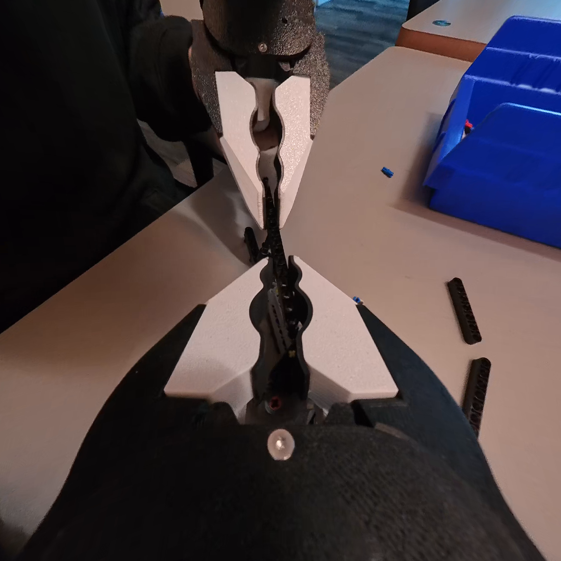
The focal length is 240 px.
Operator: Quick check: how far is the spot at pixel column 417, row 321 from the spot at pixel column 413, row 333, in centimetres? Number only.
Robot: 1.1
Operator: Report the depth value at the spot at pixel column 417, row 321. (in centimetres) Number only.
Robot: 19.0
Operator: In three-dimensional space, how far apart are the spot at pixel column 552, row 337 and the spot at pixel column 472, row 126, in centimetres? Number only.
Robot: 29.4
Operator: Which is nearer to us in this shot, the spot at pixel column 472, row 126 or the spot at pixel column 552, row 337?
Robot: spot at pixel column 552, row 337
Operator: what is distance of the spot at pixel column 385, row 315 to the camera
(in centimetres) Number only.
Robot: 19.2
